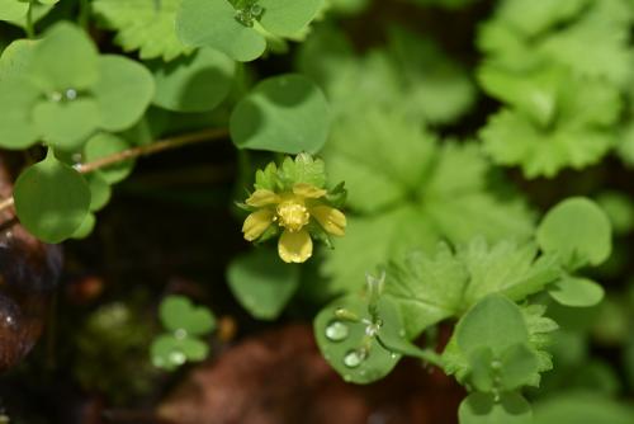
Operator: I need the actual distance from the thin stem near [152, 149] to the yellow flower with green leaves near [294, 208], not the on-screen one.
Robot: 1.0 in
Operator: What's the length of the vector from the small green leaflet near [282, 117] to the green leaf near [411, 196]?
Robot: 1.4 in
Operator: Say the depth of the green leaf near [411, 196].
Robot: 7.6 in
